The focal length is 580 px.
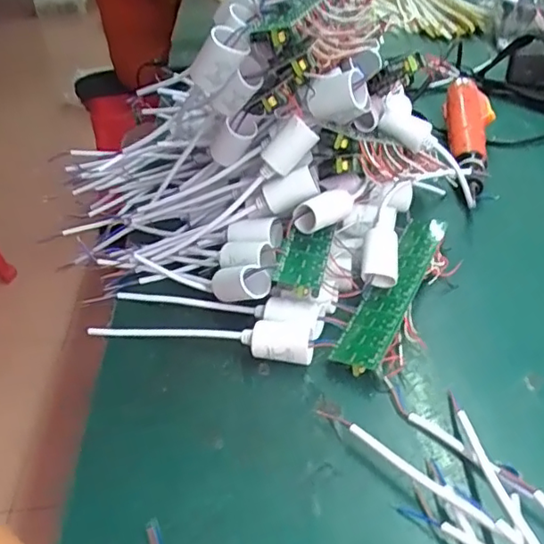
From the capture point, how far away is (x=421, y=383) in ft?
1.382

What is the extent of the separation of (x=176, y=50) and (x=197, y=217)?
2.544 ft

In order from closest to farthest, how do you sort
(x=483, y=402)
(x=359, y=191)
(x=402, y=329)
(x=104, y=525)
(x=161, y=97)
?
(x=104, y=525) → (x=483, y=402) → (x=402, y=329) → (x=359, y=191) → (x=161, y=97)

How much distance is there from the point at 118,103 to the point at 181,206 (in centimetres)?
174.5

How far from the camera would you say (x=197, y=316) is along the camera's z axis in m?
0.488

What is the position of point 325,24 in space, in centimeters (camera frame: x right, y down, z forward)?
(4.2, -19.3, 45.4)

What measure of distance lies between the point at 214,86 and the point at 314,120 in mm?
84

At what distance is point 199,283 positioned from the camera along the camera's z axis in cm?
52.1

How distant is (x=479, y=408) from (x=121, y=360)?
269mm

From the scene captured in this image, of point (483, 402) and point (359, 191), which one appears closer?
point (483, 402)

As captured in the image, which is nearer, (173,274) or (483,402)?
(483,402)

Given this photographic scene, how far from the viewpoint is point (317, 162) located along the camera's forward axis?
491mm

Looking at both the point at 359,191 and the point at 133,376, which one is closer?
the point at 133,376

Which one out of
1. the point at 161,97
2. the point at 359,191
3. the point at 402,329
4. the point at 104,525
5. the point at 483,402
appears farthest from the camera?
the point at 161,97

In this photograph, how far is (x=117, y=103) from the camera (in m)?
2.165

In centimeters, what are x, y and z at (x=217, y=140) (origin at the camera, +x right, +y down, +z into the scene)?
(-4.9, -11.8, 52.3)

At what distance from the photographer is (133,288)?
0.540 m

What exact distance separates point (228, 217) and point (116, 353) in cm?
15.2

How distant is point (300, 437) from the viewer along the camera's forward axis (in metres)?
0.390

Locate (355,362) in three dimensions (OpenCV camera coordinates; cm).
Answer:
(6.1, 6.6, 42.5)

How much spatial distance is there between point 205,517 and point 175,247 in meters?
0.266

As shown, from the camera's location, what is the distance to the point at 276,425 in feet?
1.314

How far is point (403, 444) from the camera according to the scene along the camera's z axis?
1.233 feet
